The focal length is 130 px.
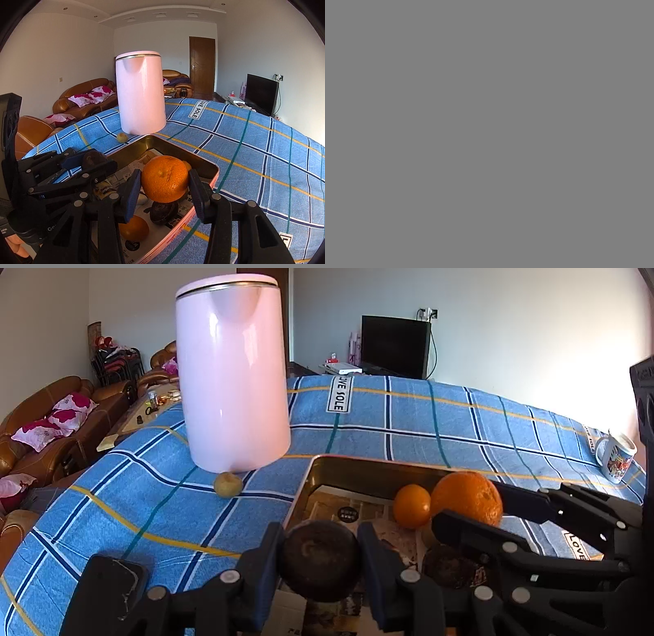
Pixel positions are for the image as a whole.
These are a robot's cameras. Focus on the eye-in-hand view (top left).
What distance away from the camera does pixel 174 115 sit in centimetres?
40.0

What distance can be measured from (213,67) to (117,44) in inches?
134.71

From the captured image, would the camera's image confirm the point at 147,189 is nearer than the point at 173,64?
Yes

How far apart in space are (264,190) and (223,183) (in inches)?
3.41

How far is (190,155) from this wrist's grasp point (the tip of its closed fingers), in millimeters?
76

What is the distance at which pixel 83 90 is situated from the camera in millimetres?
2098

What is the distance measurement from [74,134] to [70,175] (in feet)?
0.50

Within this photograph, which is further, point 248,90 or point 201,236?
point 248,90

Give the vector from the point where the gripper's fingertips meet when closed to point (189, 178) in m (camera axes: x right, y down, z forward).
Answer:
(0.022, -0.002, -0.023)

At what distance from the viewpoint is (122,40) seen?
3.11 meters

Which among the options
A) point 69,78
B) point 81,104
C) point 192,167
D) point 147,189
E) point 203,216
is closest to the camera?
point 203,216

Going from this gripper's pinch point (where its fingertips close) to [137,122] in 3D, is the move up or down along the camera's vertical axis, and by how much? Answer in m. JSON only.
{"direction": "up", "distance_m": 0.083}

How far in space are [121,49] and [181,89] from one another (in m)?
2.66

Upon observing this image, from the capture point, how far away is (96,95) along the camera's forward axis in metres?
2.17

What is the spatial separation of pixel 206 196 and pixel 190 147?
0.20m

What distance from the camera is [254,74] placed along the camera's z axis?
1.49 meters

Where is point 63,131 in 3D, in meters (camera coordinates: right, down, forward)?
(-0.319, -0.027, 0.300)

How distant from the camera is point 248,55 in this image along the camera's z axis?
1.52 m

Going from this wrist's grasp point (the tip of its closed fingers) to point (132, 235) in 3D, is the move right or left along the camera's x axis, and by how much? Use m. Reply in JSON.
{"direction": "left", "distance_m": 0.035}

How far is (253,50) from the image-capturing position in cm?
130.6

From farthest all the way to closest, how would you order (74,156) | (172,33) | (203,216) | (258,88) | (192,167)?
(172,33)
(258,88)
(192,167)
(74,156)
(203,216)

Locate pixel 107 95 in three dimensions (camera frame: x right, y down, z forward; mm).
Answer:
(-1236, -952, 2388)

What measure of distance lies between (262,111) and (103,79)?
3593 millimetres

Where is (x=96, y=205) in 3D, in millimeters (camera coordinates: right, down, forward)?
(-45, 44, 66)

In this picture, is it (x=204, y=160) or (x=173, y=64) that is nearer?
(x=204, y=160)

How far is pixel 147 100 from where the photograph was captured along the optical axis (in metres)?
0.29

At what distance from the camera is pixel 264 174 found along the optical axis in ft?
0.60
